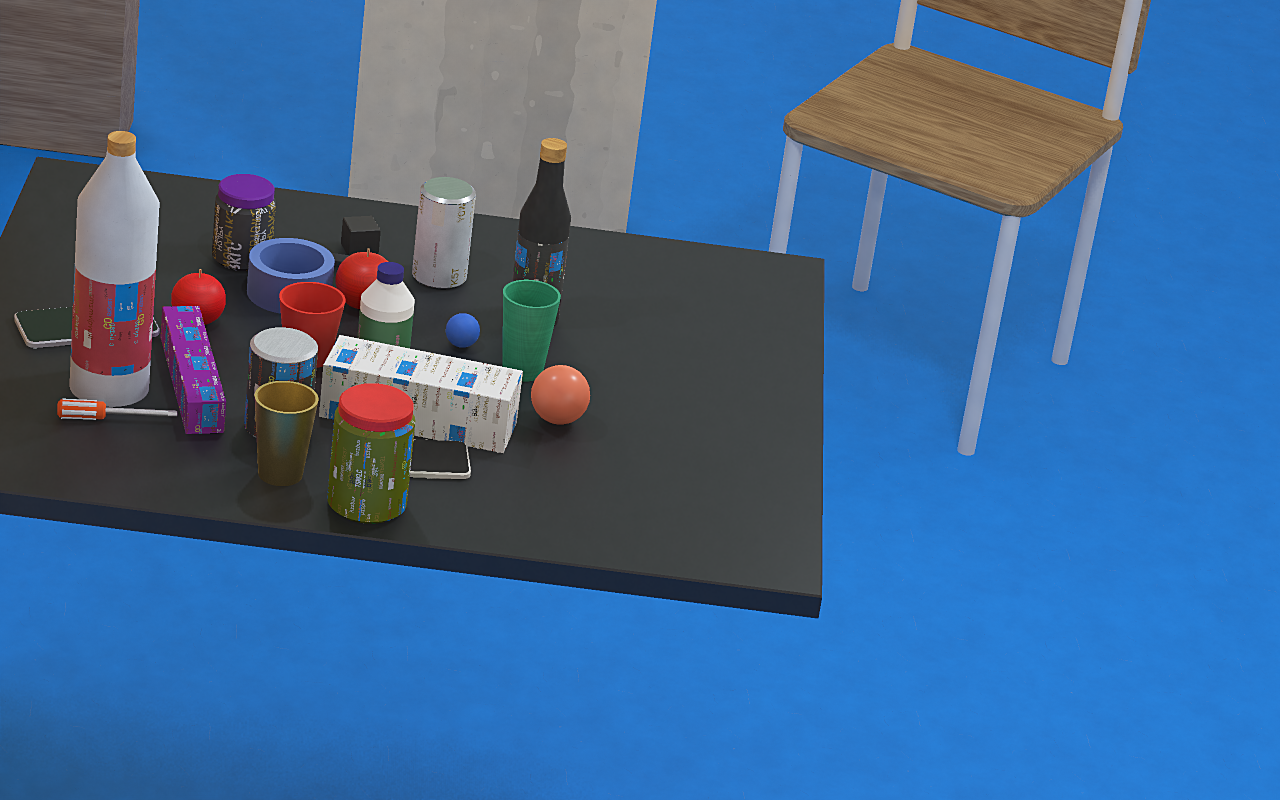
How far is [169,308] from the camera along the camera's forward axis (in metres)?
3.98

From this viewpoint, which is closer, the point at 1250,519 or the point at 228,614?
the point at 228,614

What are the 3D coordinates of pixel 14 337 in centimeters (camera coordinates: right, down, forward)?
(-71.0, -7.1, 396.6)

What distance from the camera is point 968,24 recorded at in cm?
708.0

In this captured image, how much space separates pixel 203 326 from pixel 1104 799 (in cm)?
156.9

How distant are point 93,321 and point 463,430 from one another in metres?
0.42

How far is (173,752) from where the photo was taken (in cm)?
466.8

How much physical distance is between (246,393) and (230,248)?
35.6 cm

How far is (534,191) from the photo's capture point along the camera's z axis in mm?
4058

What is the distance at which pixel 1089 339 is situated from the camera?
5.98m

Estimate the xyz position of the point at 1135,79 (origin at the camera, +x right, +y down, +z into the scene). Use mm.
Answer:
(985, -637, 6945)

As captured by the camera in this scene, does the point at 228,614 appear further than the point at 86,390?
Yes

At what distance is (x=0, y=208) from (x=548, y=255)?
209.0cm

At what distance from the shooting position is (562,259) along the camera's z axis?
4.09 m

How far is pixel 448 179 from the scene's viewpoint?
416.6cm

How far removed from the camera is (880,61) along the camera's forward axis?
5.75 meters

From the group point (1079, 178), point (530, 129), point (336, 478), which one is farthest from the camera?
point (1079, 178)
